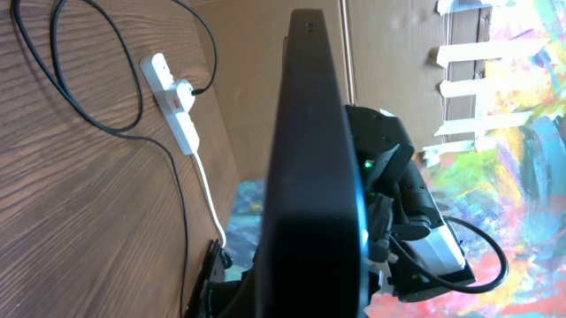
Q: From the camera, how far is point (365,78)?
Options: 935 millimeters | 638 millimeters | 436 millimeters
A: 935 millimeters
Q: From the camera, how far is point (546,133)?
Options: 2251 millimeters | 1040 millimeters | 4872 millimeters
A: 1040 millimeters
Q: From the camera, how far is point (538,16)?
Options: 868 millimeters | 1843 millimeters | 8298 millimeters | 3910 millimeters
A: 868 millimeters
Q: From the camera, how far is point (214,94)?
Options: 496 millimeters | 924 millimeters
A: 924 millimeters
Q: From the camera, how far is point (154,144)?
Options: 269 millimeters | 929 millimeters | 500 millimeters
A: 500 millimeters
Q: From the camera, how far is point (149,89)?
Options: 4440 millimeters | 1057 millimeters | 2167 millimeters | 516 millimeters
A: 516 millimeters
